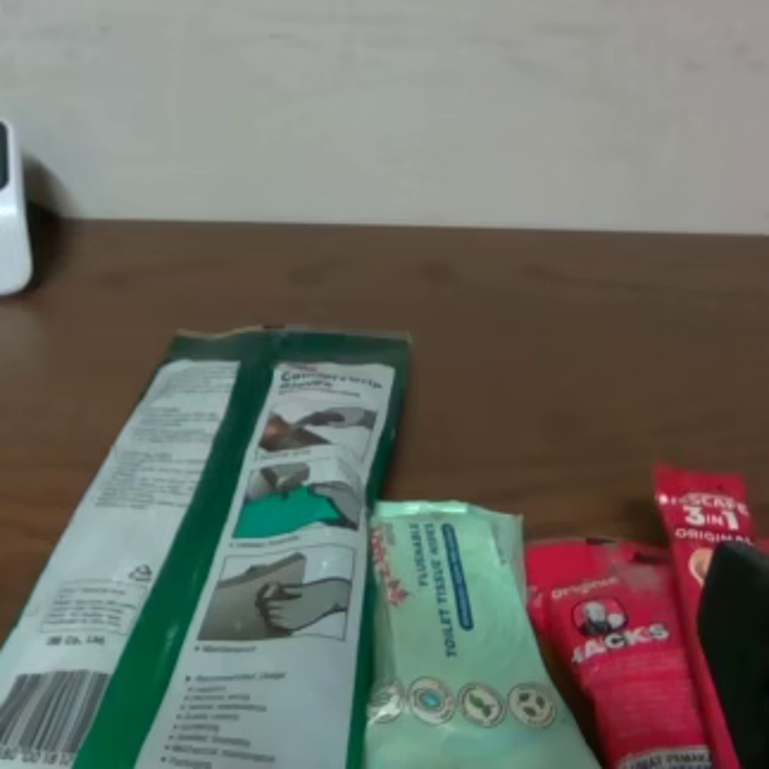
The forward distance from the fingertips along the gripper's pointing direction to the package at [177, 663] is 112 mm.
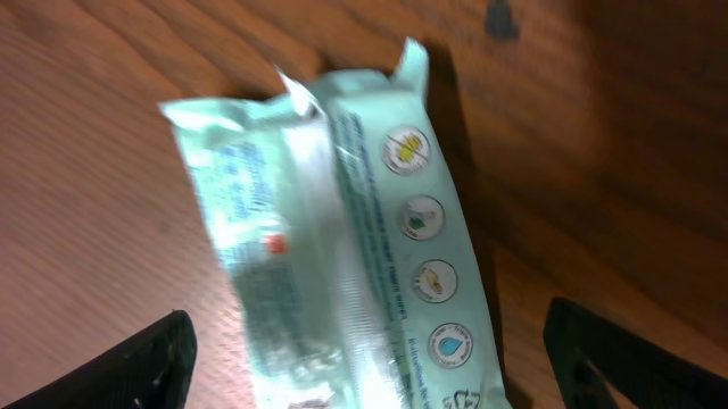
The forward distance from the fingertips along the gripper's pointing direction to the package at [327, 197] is 19 mm.
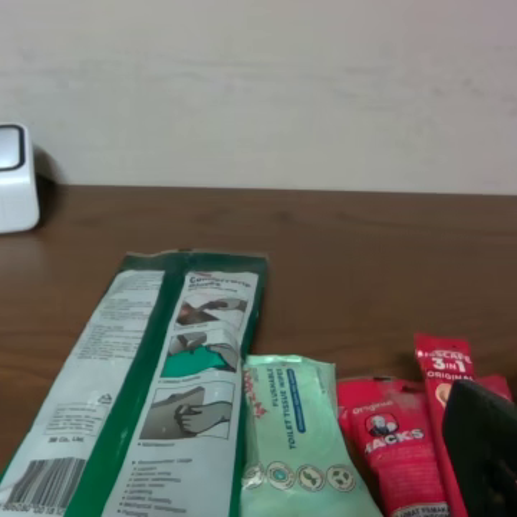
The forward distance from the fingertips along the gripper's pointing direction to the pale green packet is 92 mm.
